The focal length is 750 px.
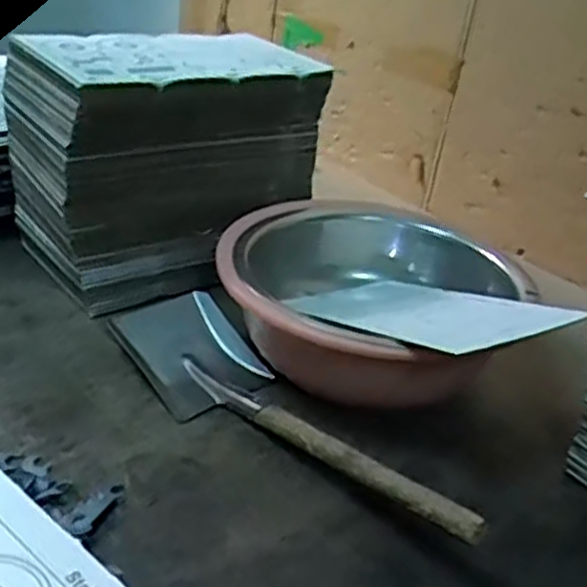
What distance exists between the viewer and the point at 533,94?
4.034 ft

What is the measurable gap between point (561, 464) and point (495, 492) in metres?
0.09

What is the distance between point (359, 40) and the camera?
147.1 centimetres

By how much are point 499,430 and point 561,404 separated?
7.3cm

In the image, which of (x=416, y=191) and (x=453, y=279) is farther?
(x=416, y=191)

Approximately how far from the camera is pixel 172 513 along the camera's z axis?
696mm

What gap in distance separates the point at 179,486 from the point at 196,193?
490 mm

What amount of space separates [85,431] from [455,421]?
0.41 metres

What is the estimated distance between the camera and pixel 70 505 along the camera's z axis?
0.69 meters

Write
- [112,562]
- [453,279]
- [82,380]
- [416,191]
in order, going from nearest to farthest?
[112,562] → [82,380] → [453,279] → [416,191]

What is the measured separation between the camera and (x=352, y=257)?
1.05 metres

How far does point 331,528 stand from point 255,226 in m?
0.41

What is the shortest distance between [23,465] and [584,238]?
930 mm

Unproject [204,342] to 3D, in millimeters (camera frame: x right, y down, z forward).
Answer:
(-109, 60, 925)

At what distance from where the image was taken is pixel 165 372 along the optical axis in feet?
2.85

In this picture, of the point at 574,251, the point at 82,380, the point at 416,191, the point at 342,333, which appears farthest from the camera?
the point at 416,191

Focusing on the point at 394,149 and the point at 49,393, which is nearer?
the point at 49,393

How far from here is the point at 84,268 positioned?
3.146ft

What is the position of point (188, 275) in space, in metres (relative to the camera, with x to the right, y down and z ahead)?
(-0.145, -0.025, 1.036)

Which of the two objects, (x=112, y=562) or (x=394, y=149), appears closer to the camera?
(x=112, y=562)

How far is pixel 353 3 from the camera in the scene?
57.37 inches

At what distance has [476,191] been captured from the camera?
1.37 m

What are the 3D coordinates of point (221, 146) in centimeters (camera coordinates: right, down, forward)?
(-10.1, -20.6, 105.5)
